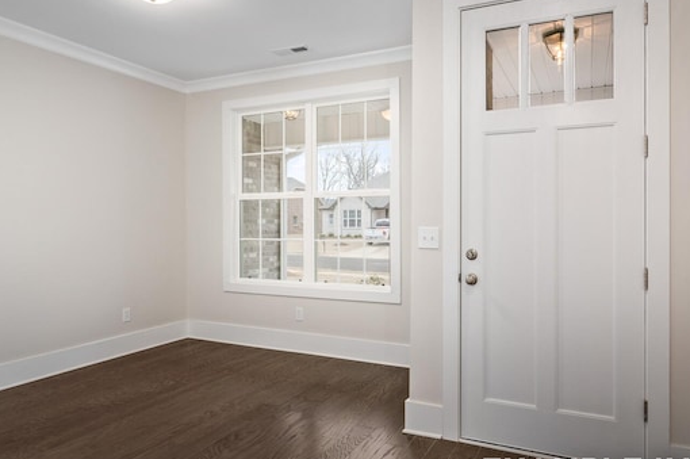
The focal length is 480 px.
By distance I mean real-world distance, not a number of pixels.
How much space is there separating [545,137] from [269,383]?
2.62 meters

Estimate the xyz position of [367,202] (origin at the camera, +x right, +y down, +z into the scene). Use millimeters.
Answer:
(210, -250, 4392)

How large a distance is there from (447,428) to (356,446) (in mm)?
521

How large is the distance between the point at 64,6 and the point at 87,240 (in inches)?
74.6

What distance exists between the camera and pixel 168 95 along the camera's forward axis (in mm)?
5016

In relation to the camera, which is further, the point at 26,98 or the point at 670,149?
the point at 26,98

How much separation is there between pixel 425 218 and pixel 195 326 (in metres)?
3.35

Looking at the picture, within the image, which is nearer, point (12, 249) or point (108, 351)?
point (12, 249)

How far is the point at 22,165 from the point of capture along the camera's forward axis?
377 cm

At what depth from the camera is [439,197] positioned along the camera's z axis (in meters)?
2.74

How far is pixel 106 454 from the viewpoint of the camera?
103 inches

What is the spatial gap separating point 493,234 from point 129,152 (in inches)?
141

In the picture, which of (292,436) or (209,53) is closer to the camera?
(292,436)

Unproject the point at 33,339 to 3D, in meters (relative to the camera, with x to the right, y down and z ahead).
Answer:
(-2.44, 0.86, 3.85)

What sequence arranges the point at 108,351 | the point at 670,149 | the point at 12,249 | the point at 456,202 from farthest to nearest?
the point at 108,351 → the point at 12,249 → the point at 456,202 → the point at 670,149

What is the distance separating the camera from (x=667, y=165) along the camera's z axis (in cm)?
222

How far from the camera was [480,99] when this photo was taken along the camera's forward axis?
103 inches

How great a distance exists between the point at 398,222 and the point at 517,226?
1.70m

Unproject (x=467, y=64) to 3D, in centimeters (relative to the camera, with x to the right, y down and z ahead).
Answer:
(69, -93, 266)

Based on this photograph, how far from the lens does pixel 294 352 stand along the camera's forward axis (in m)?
4.56

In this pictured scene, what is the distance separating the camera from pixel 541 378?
97.6 inches

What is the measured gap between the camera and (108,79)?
4.42 meters

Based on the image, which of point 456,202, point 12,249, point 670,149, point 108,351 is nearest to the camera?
point 670,149
